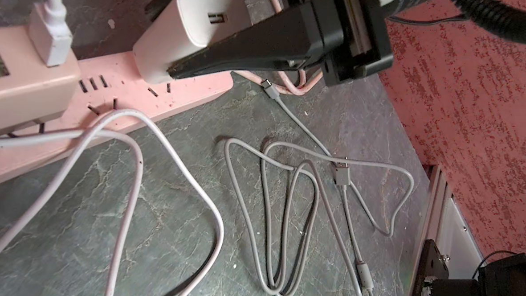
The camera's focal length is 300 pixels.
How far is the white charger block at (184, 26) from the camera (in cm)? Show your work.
True size ≈ 2.5 cm
Edge pixels: (169, 4), (200, 49)
Size in pixels = √((200 - 169)² + (49 - 4)²) = 55 px
Distance = focal length · true size / size in pixels = 300 · 2.5 / 55 = 13.6 cm
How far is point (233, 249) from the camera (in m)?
0.249
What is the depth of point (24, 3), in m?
0.193
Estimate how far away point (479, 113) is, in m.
0.566
